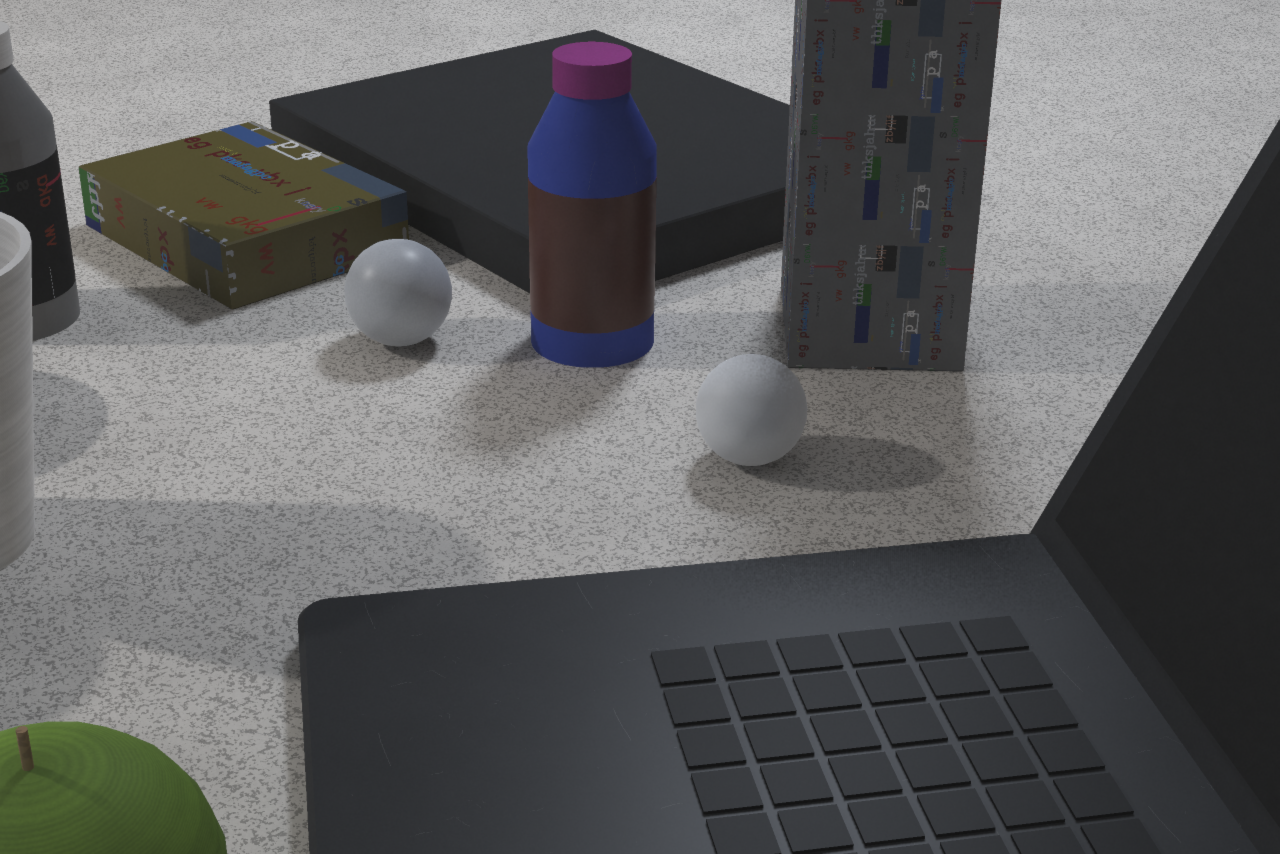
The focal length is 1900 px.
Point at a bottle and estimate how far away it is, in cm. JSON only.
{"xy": [592, 213], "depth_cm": 71.9}
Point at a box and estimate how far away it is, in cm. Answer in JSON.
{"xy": [241, 211], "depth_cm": 81.1}
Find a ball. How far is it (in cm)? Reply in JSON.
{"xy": [751, 410], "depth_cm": 65.7}
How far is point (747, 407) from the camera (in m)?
0.66
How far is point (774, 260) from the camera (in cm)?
84.6
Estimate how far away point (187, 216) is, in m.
0.81
